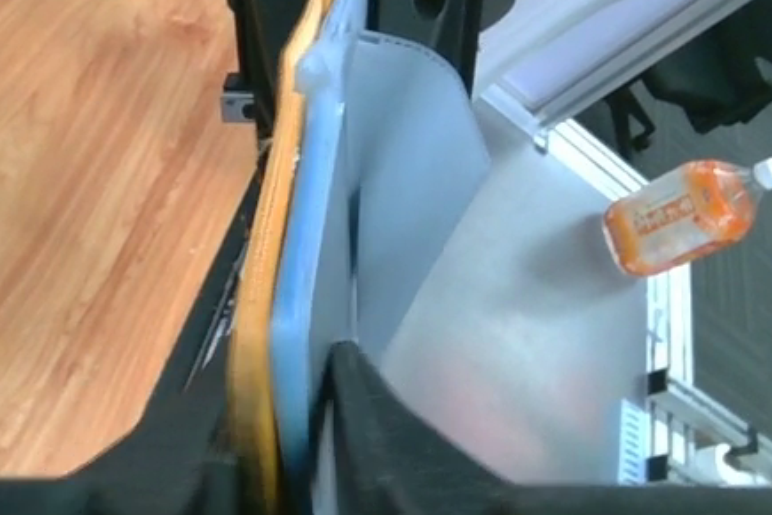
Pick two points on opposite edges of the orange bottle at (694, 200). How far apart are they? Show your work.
True size ≈ 10.3 cm
Endpoints: (681, 167), (714, 251)
Size in pixels = √((714 − 681)² + (251 − 167)²) = 90 px
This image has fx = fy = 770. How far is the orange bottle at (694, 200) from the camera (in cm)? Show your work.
Distance from the camera = focal length × true size / size in pixels = 770 × 10.3 / 90 = 88.1 cm
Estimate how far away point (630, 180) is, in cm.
105.2
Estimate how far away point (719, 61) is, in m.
2.298
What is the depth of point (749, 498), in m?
0.033
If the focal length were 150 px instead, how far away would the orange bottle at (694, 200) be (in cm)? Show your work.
Distance from the camera = focal length × true size / size in pixels = 150 × 10.3 / 90 = 17.2 cm
